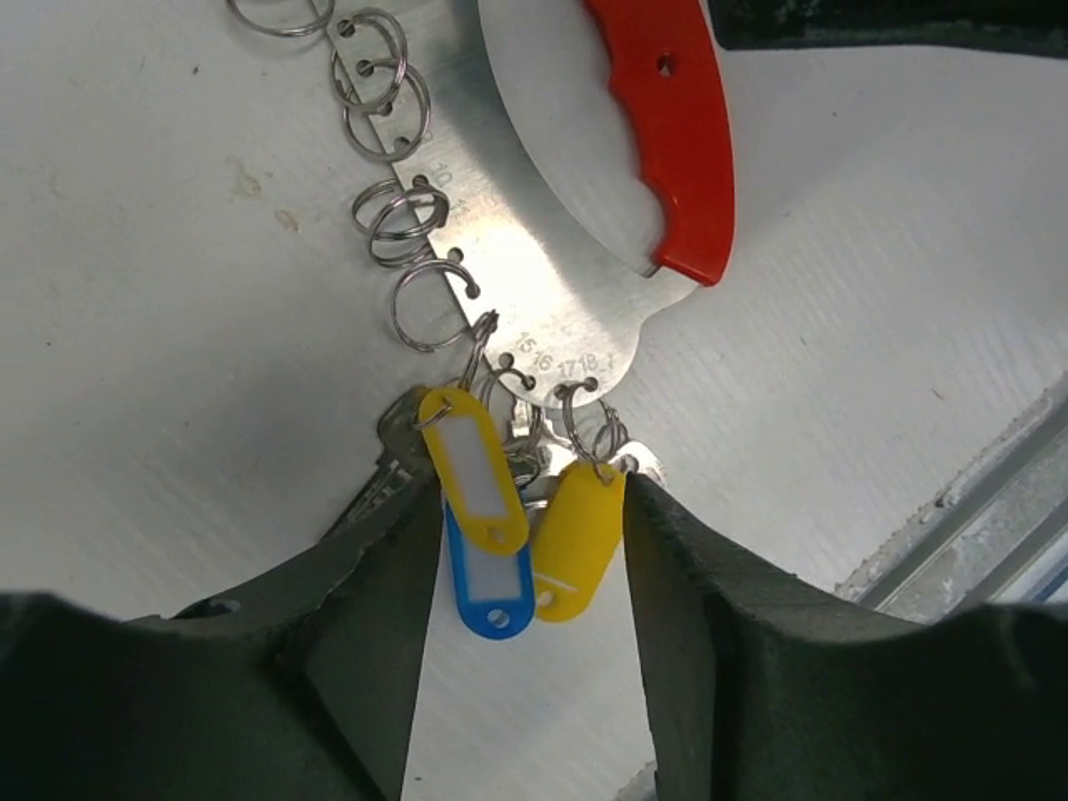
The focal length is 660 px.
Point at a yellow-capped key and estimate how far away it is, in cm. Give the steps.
Position in the image: (458, 426)
Endpoints: (443, 389), (504, 554)
Size in the image = √((504 − 443)² + (554 − 389)²) = 176 px
Actual size ≈ 4.7 cm
Depth = focal length × actual size / size in the image = 660 × 4.7 / 176 = 17.6 cm
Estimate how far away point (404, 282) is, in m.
0.17
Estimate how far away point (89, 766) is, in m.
0.04
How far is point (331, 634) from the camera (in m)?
0.07
